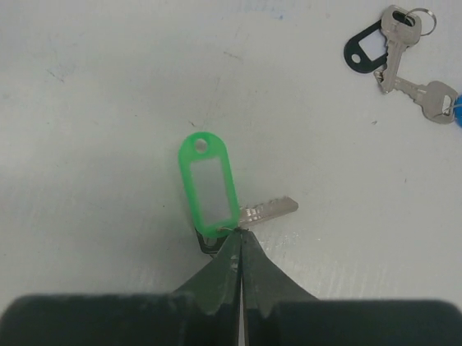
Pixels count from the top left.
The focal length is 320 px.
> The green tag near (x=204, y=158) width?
23 mm
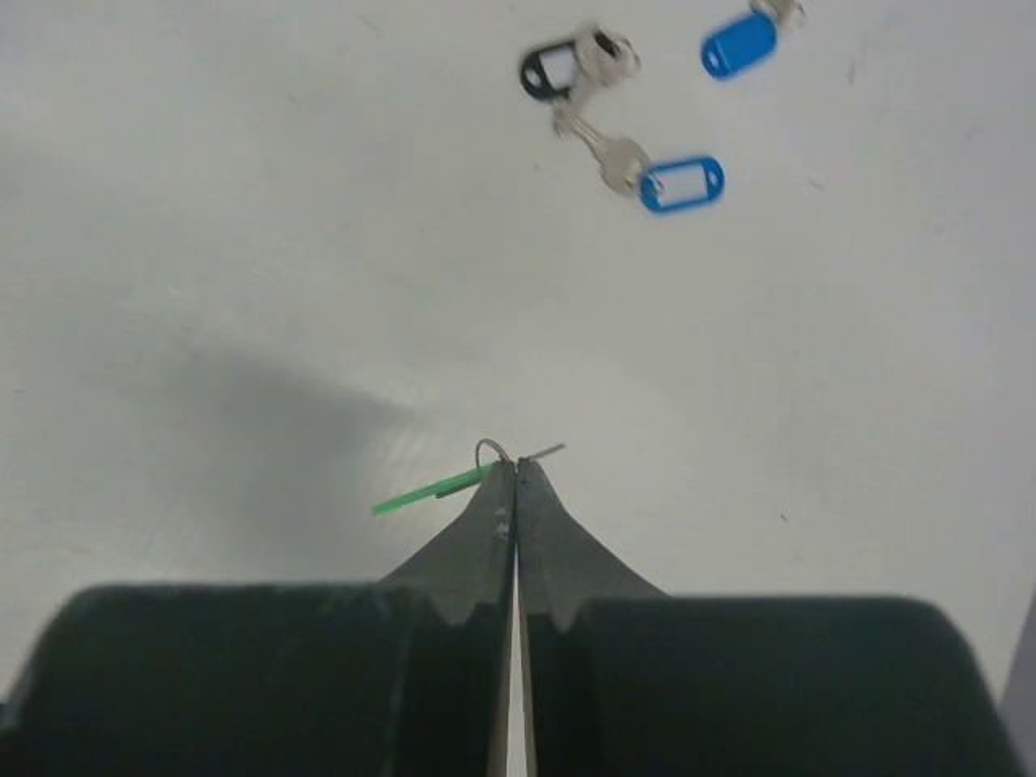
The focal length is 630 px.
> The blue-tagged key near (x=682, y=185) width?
21 mm
